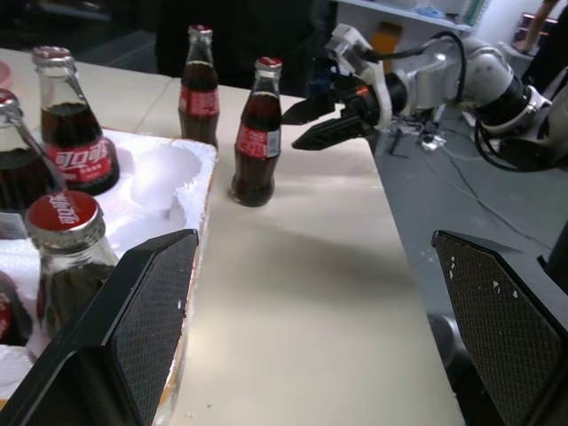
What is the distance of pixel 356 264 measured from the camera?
15.60 inches

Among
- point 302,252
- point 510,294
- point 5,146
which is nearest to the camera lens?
point 510,294

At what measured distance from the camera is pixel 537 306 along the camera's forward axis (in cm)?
6.3

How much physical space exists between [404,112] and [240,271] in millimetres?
244

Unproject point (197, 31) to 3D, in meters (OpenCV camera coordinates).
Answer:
(-0.101, -0.214, 0.404)

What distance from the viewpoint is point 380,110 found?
14.21 inches

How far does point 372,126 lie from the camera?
37.2 centimetres

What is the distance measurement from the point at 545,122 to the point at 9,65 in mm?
846

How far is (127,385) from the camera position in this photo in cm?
6.0

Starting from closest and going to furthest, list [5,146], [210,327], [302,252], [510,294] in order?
[510,294] → [5,146] → [210,327] → [302,252]

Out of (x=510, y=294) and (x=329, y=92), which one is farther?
(x=329, y=92)

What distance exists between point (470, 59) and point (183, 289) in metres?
0.393

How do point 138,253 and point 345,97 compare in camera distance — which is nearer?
point 138,253

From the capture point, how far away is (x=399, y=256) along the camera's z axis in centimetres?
42.0

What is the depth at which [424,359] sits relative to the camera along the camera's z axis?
0.319 m

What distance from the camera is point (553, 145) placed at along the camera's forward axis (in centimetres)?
36.7

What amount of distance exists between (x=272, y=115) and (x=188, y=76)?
0.135 metres

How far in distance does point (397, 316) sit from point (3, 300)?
320 millimetres

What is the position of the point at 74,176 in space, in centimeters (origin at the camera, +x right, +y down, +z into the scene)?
(-18.0, -3.3, 29.8)

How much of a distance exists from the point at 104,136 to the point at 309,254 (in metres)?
0.239

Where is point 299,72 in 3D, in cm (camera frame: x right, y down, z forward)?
(3.8, -35.0, 85.7)

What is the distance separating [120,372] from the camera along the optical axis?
58 millimetres

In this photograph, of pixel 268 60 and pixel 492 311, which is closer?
pixel 492 311
